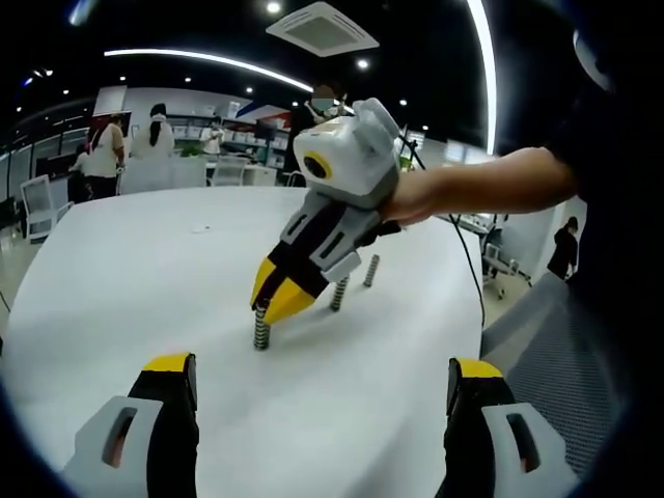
Less than 30 cm between the lens and the surface at column 436, row 432? Answer yes or no. Yes.
Seen from the camera, which is farther off, the surface at column 474, row 110 or the spring located at column 261, row 330? The surface at column 474, row 110.
If I'm looking through this camera, how far away is the surface at column 167, row 205? 57.7 cm.
